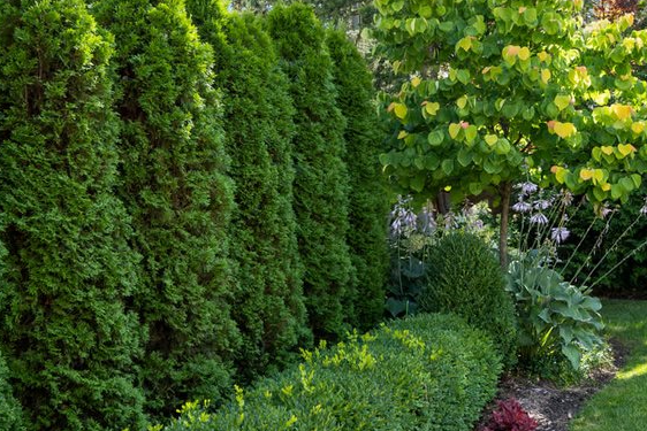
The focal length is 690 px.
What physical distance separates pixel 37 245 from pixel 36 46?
78 cm

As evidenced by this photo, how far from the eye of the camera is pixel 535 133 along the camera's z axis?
15.4ft

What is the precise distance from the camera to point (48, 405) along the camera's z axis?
2.92 m

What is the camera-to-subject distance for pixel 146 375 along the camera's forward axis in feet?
11.0

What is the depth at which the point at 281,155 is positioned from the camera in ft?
13.6

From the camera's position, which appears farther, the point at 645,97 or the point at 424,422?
the point at 645,97

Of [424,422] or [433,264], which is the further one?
[433,264]

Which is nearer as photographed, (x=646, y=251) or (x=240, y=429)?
(x=240, y=429)

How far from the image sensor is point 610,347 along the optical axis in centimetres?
563

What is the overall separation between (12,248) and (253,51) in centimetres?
173

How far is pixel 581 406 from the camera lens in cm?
440

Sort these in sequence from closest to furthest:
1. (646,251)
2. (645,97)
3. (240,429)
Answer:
(240,429)
(645,97)
(646,251)

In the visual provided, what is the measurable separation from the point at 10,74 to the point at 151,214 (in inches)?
32.8

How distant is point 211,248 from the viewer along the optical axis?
11.2 ft

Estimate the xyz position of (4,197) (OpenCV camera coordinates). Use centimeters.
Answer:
(-119, -8, 280)

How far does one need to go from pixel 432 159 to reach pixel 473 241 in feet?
2.08

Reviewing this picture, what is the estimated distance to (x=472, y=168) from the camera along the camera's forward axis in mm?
4686

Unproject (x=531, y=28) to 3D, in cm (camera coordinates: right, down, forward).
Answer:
(138, -124, 439)

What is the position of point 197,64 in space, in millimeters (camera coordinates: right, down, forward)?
(-585, -726, 3391)

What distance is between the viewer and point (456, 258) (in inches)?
182

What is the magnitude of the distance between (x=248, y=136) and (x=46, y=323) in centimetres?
146

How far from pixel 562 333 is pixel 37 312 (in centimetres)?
360

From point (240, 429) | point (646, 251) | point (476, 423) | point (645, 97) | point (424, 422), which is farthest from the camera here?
point (646, 251)
